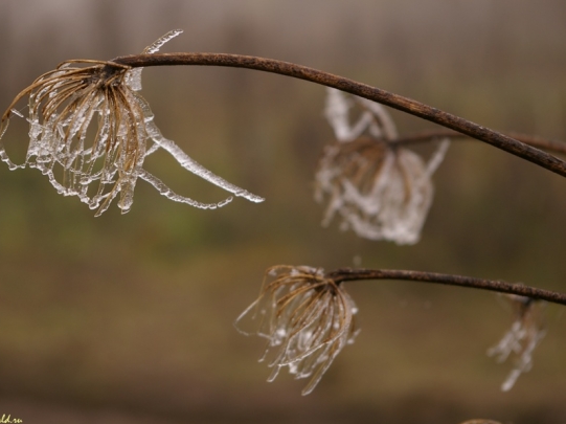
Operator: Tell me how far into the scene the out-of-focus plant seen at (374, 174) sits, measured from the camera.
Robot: Looks like 20.9 centimeters.
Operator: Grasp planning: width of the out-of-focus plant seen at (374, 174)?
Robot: Best guess: 3.3 centimeters.
